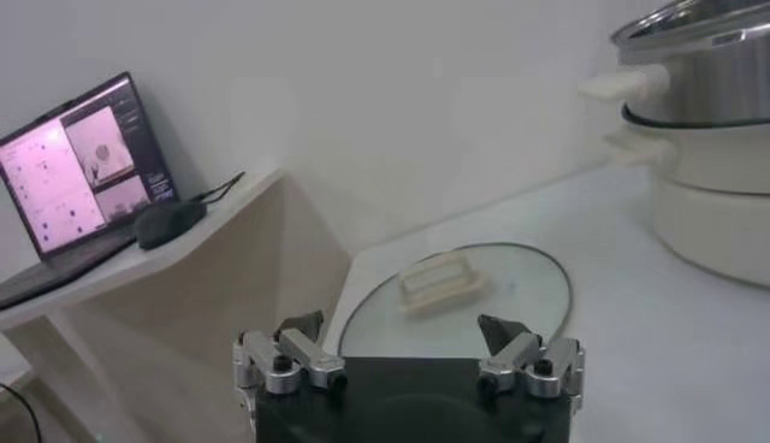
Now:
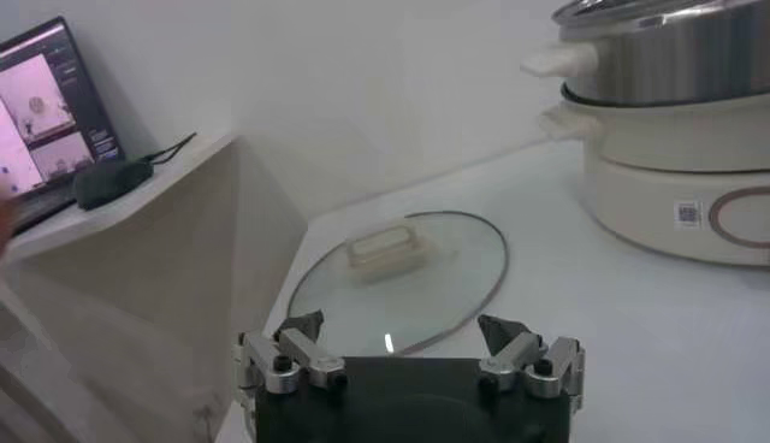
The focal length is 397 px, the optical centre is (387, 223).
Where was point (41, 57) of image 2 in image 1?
[108, 108]
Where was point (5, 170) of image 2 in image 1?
[72, 213]
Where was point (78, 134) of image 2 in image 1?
[137, 177]
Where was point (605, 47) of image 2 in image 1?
[678, 67]
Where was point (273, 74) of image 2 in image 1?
[318, 112]
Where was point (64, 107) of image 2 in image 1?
[126, 153]
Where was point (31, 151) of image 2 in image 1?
[96, 194]
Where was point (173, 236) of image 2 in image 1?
[221, 273]
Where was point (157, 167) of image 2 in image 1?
[209, 207]
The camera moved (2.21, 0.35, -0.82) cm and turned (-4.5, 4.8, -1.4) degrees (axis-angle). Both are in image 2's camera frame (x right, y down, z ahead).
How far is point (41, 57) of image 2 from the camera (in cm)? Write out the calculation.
In image 1: (108, 108)
Lens distortion: small
Corrected for the turn = (108, 108) rotated by (4.5, -4.8, 1.4) degrees = (50, 56)
Shift in x = 50 - 41 = 9 px, too small to triangulate
Depth ≈ 64.3 cm
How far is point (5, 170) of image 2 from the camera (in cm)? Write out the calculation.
In image 1: (72, 213)
Lens distortion: small
Corrected for the turn = (72, 213) rotated by (4.5, -4.8, 1.4) degrees = (12, 171)
Shift in x = 12 - 5 = 7 px, too small to triangulate
Depth ≈ 70.8 cm
